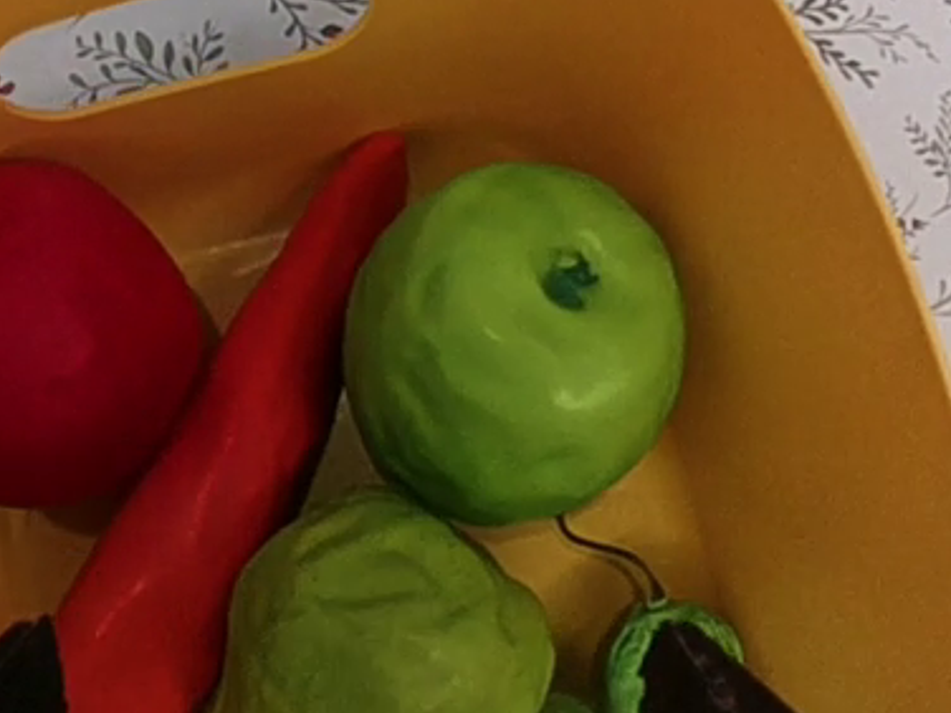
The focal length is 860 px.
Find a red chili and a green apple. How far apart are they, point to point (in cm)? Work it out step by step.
Red chili: at (142, 620), depth: about 16.9 cm
Green apple: at (514, 355), depth: about 15.5 cm
Difference across the image: about 9.6 cm
Depth difference = 16.9 - 15.5 = 1.4 cm
Straight-line distance = sqrt(difference across the image^2 + depth difference^2) = sqrt(9.6^2 + 1.4^2) = 9.7 cm
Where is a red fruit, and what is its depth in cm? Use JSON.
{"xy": [41, 335], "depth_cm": 15.4}
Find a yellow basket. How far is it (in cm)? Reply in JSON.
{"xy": [570, 18], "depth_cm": 17.0}
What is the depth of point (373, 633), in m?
0.142
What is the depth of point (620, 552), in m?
0.192
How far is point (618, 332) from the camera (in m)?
0.158
